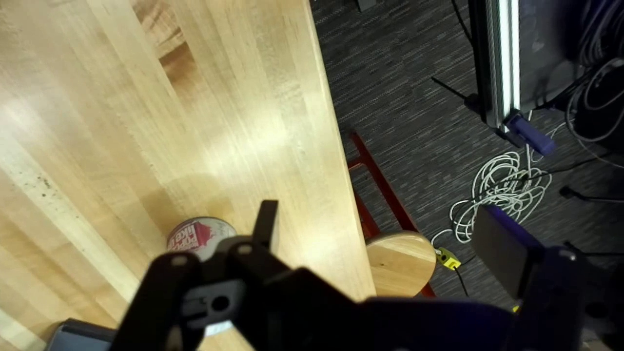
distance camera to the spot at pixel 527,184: 2077 millimetres.
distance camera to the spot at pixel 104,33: 269 millimetres.
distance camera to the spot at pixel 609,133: 551 millimetres.
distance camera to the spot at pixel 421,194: 1894 millimetres.
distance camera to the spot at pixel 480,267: 2404 millimetres.
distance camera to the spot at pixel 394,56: 1438 millimetres.
